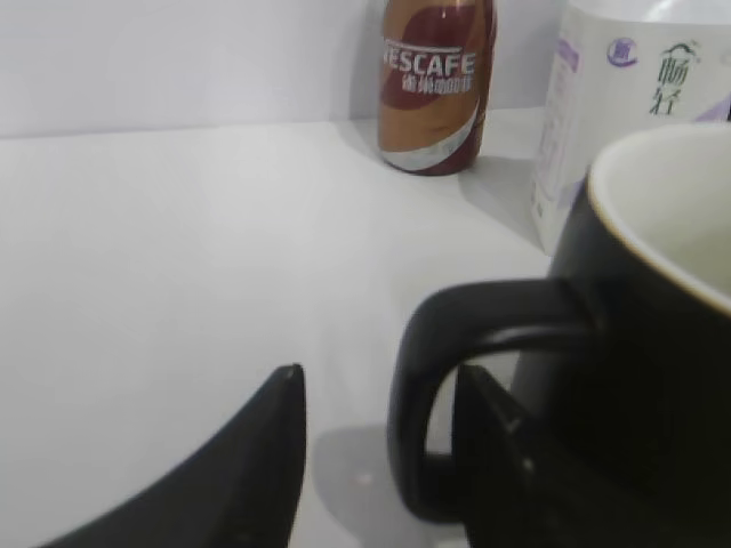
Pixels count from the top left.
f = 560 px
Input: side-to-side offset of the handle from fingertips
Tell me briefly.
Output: 15 millimeters right to line up with the handle.
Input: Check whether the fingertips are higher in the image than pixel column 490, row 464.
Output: Yes.
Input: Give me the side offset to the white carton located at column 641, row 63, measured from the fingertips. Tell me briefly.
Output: It comes to 90 millimeters right.
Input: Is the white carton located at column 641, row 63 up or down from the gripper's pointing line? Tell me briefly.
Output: It's up.
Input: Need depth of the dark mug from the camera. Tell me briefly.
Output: Approximately 88 millimeters.
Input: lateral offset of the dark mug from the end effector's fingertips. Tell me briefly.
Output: It's 38 millimeters right.
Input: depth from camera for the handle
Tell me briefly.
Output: Somewhere near 99 millimeters.
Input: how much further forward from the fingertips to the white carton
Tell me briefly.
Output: About 100 millimeters along the axis.
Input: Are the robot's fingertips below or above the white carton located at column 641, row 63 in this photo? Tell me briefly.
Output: In the photo, the robot's fingertips are below the white carton located at column 641, row 63.
